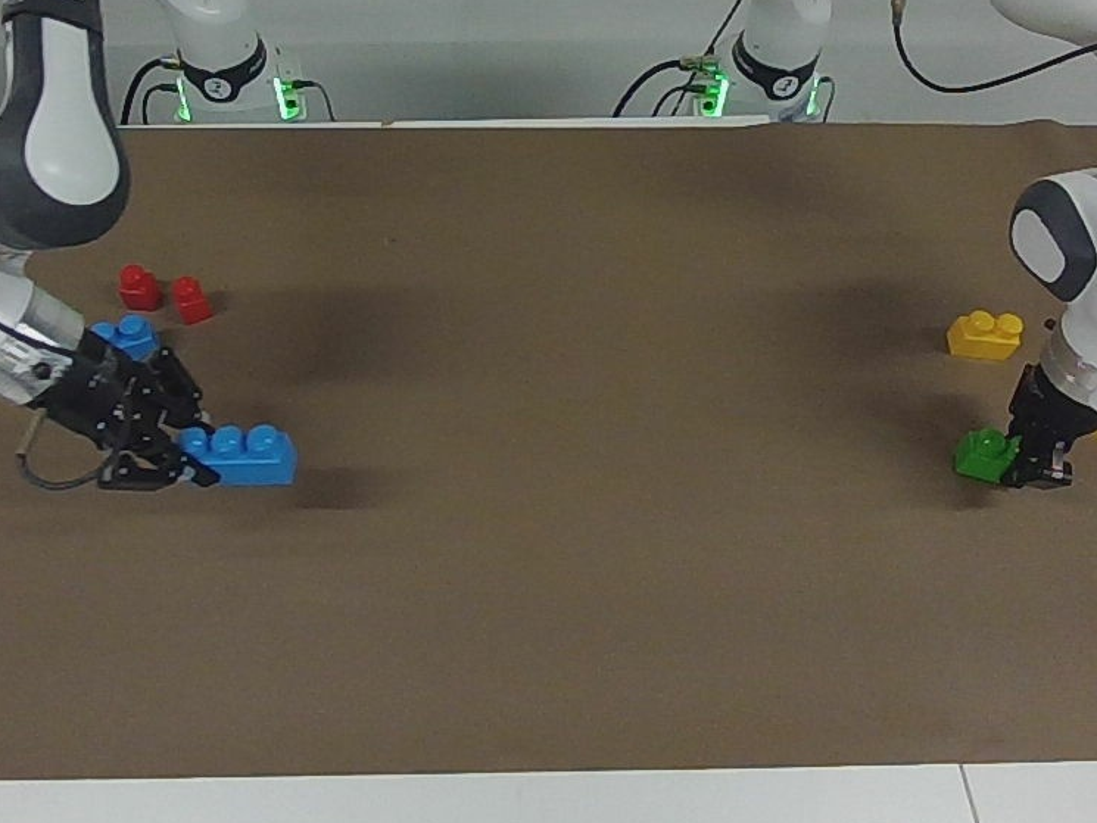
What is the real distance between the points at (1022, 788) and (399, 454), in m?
0.642
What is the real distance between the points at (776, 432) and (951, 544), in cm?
19.9
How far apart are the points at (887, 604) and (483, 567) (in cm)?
39.1
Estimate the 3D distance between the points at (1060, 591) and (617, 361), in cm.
49.0
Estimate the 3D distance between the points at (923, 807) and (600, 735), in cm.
27.9
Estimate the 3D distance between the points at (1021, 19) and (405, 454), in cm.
70.8
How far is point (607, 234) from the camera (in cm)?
113.8
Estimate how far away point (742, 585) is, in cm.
88.4
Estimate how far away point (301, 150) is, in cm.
121.1
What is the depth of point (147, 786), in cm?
77.1
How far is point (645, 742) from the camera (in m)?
0.795
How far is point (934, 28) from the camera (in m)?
1.936
